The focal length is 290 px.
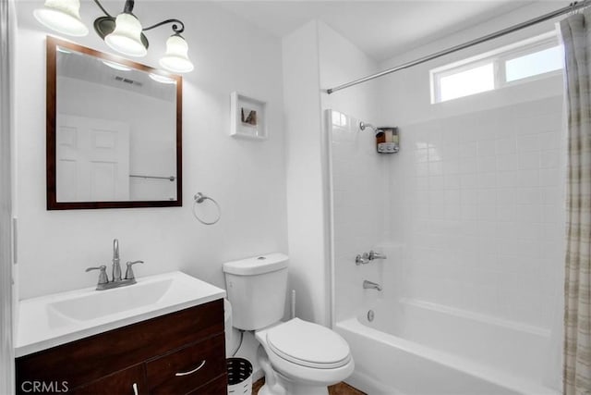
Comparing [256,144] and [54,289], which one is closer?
[54,289]

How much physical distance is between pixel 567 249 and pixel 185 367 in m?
1.62

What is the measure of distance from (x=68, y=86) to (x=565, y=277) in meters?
2.29

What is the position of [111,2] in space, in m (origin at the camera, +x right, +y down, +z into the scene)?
(-0.91, -0.96, 1.44)

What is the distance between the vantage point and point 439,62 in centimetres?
244

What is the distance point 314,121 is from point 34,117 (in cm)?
151

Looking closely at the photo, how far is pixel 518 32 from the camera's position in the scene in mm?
2078

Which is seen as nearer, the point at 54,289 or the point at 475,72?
the point at 54,289

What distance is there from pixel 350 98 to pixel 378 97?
0.51 metres

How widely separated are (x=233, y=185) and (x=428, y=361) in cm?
153

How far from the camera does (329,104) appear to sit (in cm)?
214

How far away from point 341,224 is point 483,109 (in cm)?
138

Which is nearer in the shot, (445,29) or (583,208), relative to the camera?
(583,208)

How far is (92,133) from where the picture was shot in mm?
1368

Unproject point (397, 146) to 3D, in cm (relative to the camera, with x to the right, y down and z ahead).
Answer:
(91, -45, 260)

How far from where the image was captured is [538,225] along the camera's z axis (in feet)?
6.54

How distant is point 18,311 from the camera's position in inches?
42.1

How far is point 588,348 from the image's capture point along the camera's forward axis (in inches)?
43.9

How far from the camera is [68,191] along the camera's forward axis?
1.30m

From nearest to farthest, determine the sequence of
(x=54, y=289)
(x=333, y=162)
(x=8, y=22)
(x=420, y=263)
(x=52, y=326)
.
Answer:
(x=8, y=22) → (x=52, y=326) → (x=54, y=289) → (x=333, y=162) → (x=420, y=263)

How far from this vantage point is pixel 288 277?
7.42 feet

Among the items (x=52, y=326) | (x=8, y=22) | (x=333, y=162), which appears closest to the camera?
(x=8, y=22)

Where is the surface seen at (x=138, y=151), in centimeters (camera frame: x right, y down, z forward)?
(-82, -24, 153)
